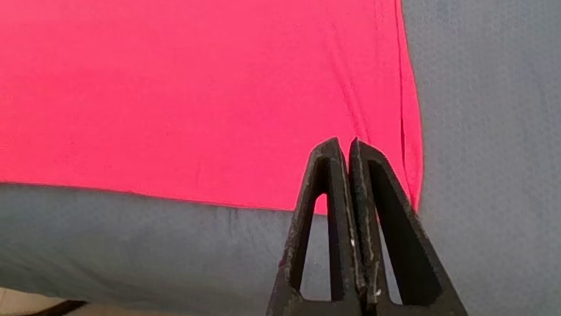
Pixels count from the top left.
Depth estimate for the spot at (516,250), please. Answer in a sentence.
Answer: The depth is 16.0 in.
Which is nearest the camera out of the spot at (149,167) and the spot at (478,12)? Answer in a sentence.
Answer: Pretty sure it's the spot at (149,167).
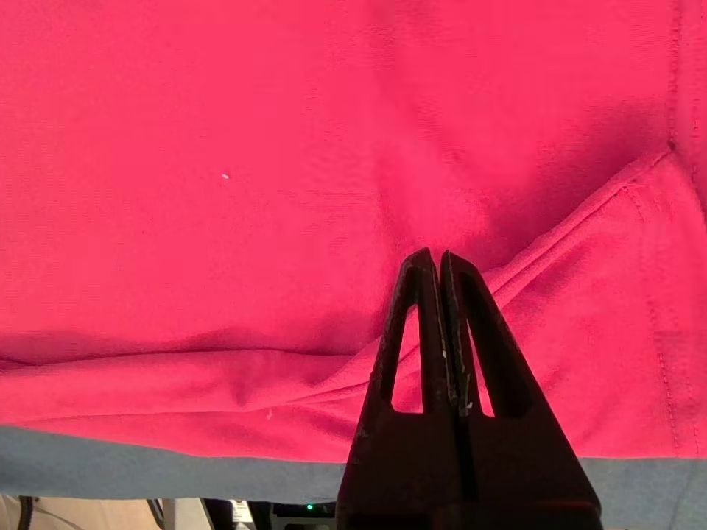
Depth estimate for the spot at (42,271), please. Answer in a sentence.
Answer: The depth is 9.4 in.
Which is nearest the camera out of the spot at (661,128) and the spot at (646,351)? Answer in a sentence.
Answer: Pretty sure it's the spot at (661,128).
